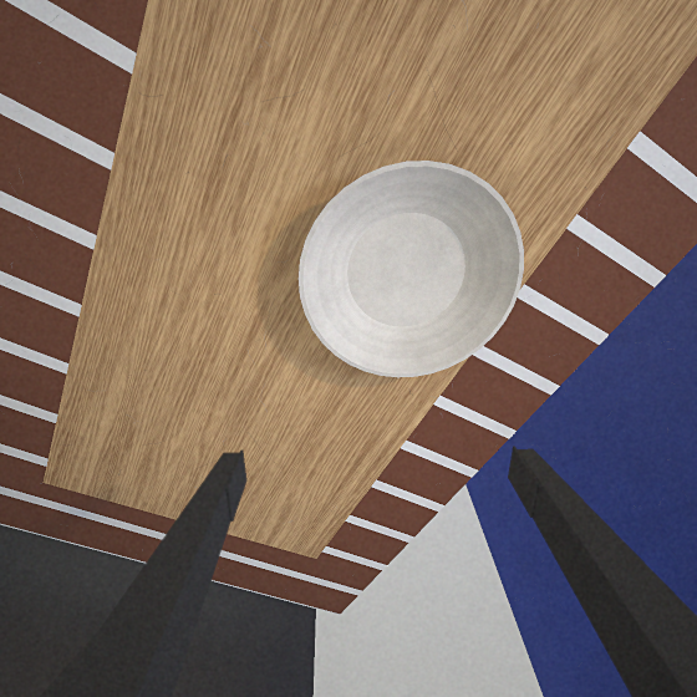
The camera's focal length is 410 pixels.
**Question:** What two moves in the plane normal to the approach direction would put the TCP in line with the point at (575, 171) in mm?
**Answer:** right by 138 millimetres, then up by 98 millimetres

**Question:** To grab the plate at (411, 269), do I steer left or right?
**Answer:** right

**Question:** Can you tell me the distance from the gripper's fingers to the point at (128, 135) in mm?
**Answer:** about 244 millimetres

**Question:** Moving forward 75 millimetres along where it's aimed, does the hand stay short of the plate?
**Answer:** yes

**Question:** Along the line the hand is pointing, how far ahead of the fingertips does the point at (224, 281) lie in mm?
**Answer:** about 175 millimetres

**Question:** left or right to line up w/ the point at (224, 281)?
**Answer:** left

